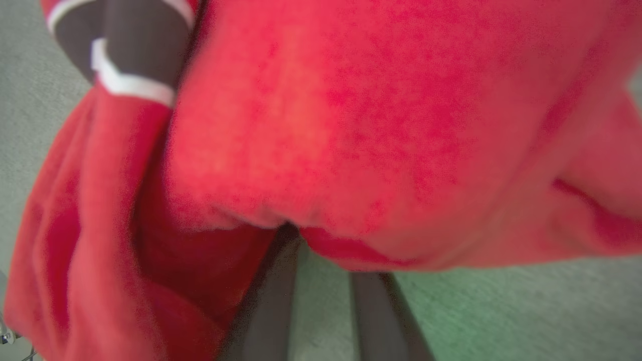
Where along the depth axis is the spot at [72, 86], counting from the camera?
Roughly 11.3 centimeters from the viewpoint.
